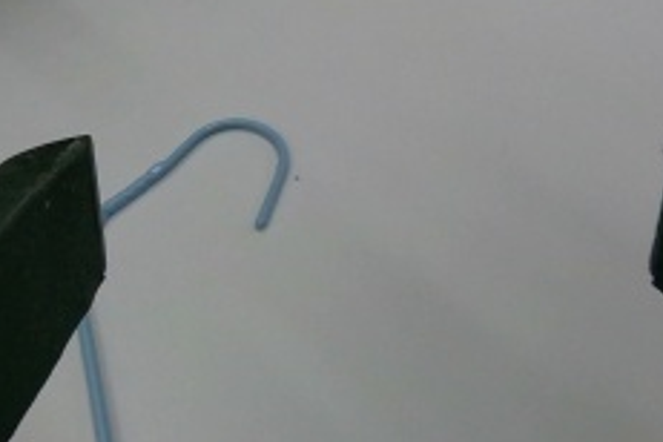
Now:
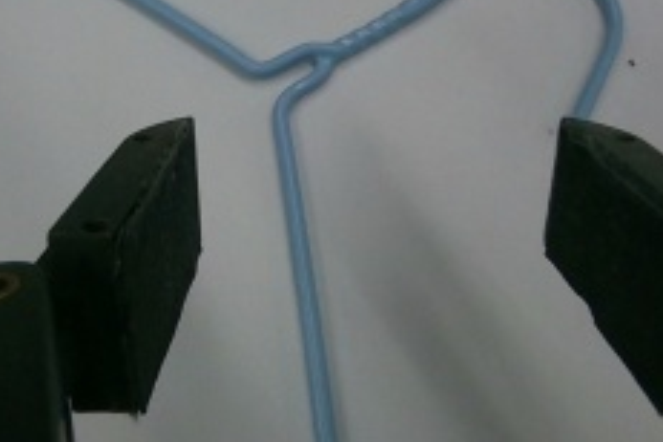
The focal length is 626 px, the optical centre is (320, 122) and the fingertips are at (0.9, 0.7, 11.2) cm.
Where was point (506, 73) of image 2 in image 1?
[218, 200]
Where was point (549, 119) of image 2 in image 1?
[249, 225]
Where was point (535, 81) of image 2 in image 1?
[239, 203]
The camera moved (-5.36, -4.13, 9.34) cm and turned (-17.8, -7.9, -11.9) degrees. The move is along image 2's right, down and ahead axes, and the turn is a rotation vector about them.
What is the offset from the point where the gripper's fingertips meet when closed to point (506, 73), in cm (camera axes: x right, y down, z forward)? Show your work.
In image 1: (218, 200)
Lens distortion: small
Corrected for the turn = (218, 200) rotated by (17.8, 7.9, 11.9) degrees = (311, -9)
Shift in x = 311 - 506 = -195 px
Pixels from centre = 311 - 320 = -9 px
Depth = (focal length × move right - pixels from centre × move ahead) / shift = (626 × (-5.36) - (-9) × 9.34) / (-195) = (-3355.36 - (-84.06)) / (-195) = -3271.3 / (-195) = 16.8 cm
Right of the camera = (x - centre x) × depth / focal length = (506 - 320) × 16.8 / 626 = 5.0 cm
Down from the camera = (y - centre y) × depth / focal length = (73 - 122) × 16.8 / 626 = -1.3 cm
From the fingertips = (right, down, depth) - fingertips = (5.0, -1.3, 16.8) - (0.9, 0.7, 11.2) = (4.1, -2.0, 5.6) cm
Between the fingers? no
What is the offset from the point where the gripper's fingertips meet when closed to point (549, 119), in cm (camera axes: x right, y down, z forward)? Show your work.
In image 1: (249, 225)
Lens distortion: small
Corrected for the turn = (249, 225) rotated by (17.8, 7.9, 11.9) degrees = (336, 22)
Shift in x = 336 - 549 = -213 px
Pixels from centre = 336 - 320 = 16 px
Depth = (focal length × move right - pixels from centre × move ahead) / shift = (626 × (-5.36) - 16 × 9.34) / (-213) = (-3355.36 - 149.44) / (-213) = -3504.8 / (-213) = 16.5 cm
Right of the camera = (x - centre x) × depth / focal length = (549 - 320) × 16.5 / 626 = 6.0 cm
Down from the camera = (y - centre y) × depth / focal length = (119 - 122) × 16.5 / 626 = -0.1 cm
From the fingertips = (right, down, depth) - fingertips = (6.0, -0.1, 16.5) - (0.9, 0.7, 11.2) = (5.1, -0.8, 5.3) cm
Between the fingers? no
